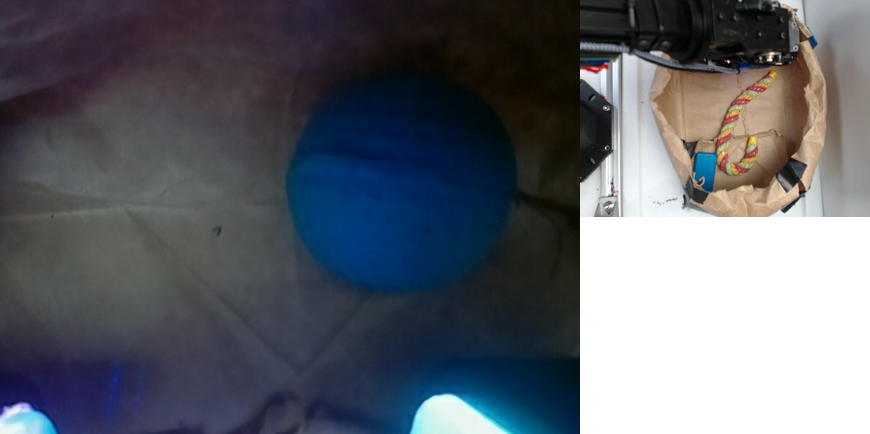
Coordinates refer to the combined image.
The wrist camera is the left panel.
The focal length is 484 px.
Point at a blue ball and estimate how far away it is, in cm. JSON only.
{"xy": [401, 181], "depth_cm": 7.8}
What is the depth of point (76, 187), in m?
0.103
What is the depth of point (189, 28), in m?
0.082
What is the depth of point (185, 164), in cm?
10.4
